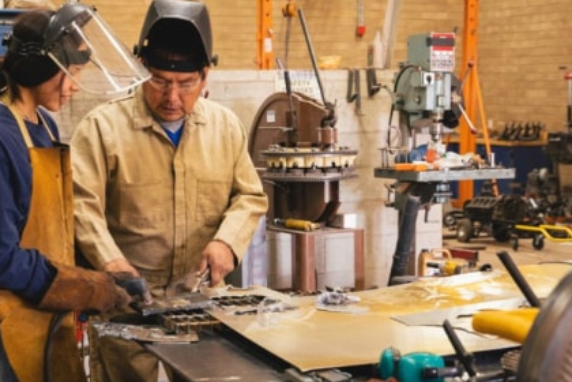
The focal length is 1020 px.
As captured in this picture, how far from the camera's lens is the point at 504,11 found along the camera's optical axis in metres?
11.5

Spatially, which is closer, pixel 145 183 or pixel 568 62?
pixel 145 183

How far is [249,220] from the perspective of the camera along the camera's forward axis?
9.25 ft

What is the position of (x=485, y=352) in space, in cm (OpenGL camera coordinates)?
(40, -33, -208)

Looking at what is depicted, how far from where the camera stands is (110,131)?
2766 mm

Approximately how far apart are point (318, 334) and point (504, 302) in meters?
0.55

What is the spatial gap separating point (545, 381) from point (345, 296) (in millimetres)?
1363

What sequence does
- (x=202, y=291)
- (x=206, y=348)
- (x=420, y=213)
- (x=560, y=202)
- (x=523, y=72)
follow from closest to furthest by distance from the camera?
1. (x=206, y=348)
2. (x=202, y=291)
3. (x=420, y=213)
4. (x=560, y=202)
5. (x=523, y=72)

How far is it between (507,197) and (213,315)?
6.82 m

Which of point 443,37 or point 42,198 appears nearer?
point 42,198

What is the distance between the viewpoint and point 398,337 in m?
2.16

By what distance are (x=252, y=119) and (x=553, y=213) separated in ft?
15.0

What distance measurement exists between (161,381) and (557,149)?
5.76m

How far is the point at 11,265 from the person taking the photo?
212 centimetres

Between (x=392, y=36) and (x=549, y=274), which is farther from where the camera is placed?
(x=392, y=36)

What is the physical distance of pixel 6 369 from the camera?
2.23 meters

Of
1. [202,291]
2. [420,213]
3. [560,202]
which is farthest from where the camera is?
[560,202]

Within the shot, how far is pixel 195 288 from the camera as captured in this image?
2.68m

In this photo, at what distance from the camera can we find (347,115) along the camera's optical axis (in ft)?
19.3

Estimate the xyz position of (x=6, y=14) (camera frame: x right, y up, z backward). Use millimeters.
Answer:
(-2046, 1292, -7429)

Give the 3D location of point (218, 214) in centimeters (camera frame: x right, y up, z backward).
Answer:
(-19, -7, -286)

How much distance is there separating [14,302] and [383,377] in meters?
0.82

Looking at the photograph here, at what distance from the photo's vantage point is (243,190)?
2.91m
